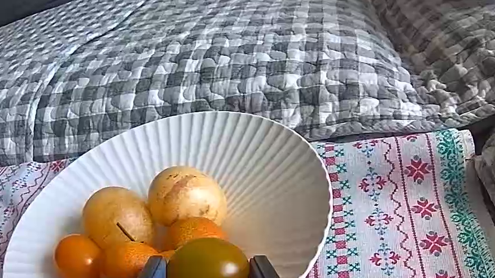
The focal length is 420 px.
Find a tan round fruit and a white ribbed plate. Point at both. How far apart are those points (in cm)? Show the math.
Tan round fruit: at (180, 193), depth ≈ 24.3 cm
White ribbed plate: at (274, 180), depth ≈ 26.4 cm
Offset across the image ≈ 5.8 cm
Depth offset = 26.4 - 24.3 = 2.1 cm
Straight-line distance = sqrt(offset across the image^2 + depth offset^2) = sqrt(5.8^2 + 2.1^2) = 6.2 cm
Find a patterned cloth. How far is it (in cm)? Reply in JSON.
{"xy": [331, 48], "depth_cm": 33.7}
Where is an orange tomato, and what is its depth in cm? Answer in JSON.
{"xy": [77, 254], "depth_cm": 23.5}
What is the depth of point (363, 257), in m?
0.224
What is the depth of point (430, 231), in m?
0.223
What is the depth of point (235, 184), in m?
0.282
